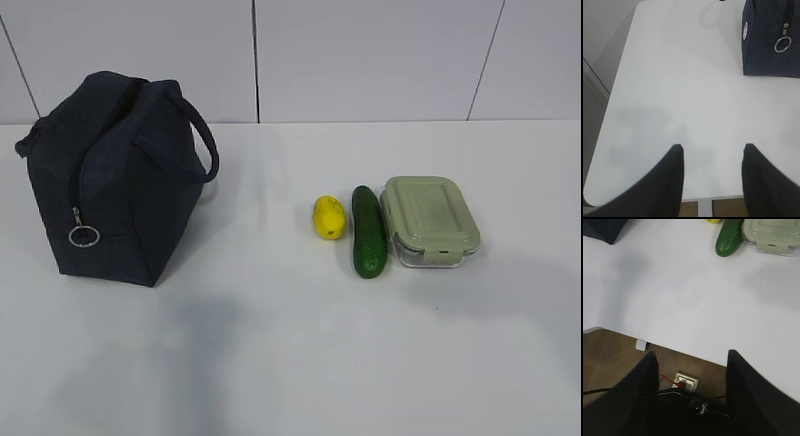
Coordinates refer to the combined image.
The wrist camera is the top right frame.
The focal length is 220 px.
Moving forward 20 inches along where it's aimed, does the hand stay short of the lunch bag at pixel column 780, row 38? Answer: nope
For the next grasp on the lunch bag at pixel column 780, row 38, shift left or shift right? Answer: right
